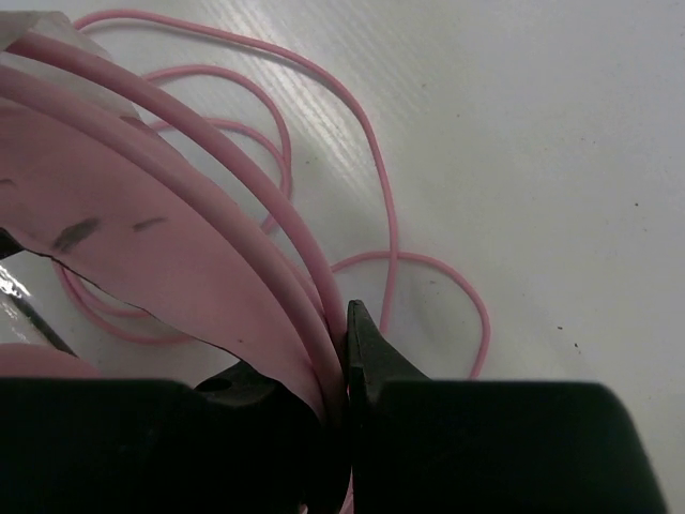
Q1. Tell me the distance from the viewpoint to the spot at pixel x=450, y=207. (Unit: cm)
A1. 23.4

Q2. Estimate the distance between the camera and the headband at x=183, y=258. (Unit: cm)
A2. 7.7

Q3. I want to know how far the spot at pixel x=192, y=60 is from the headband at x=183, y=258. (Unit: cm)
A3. 19.0

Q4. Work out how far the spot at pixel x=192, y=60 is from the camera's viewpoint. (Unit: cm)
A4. 22.5

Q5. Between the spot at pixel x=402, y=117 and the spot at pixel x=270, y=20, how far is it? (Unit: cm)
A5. 8.7

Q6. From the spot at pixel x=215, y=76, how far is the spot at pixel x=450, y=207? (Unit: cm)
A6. 14.6

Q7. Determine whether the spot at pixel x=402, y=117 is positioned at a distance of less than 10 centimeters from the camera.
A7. No

